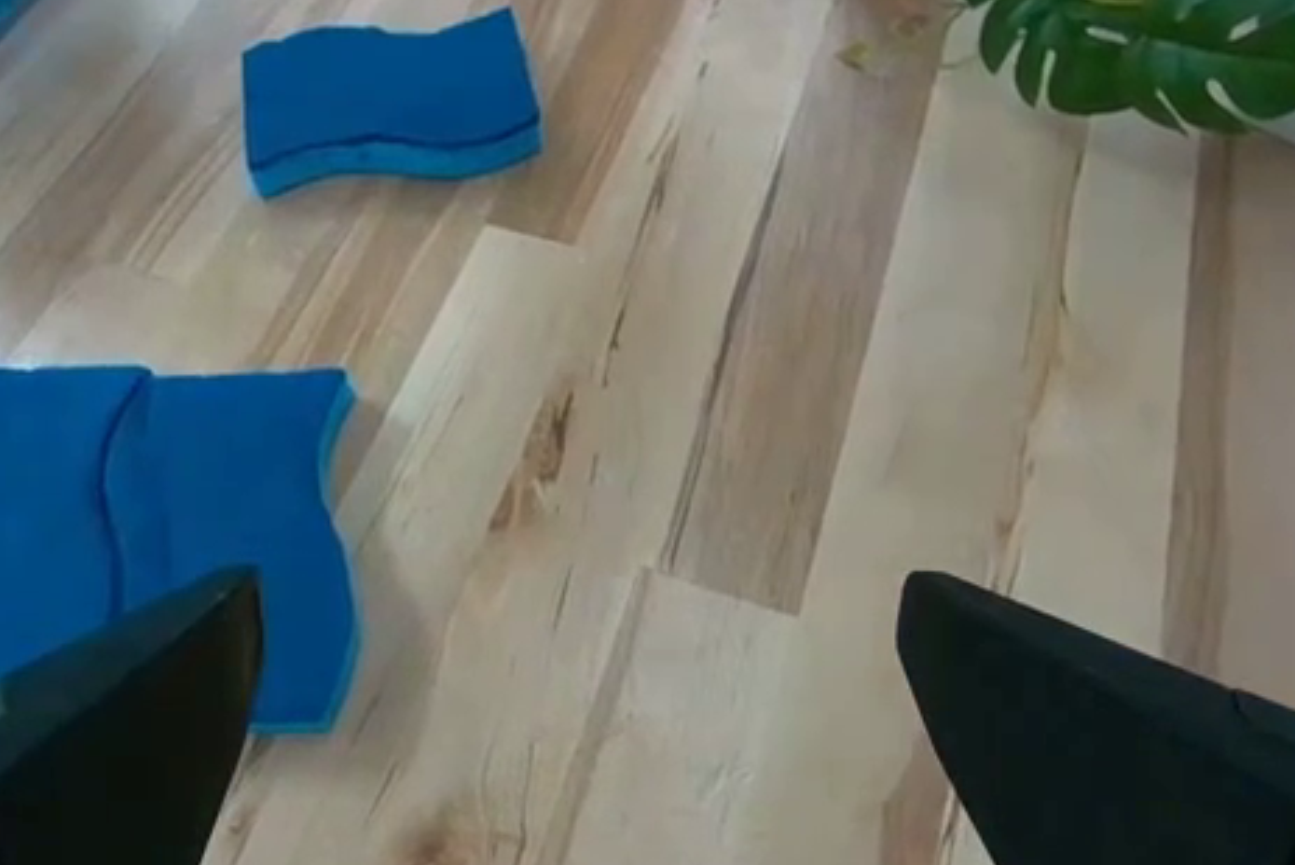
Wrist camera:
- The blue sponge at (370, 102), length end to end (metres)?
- approx. 0.105 metres
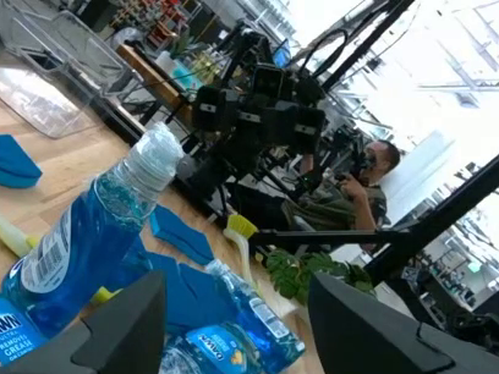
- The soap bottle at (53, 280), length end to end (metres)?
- approx. 0.145 metres
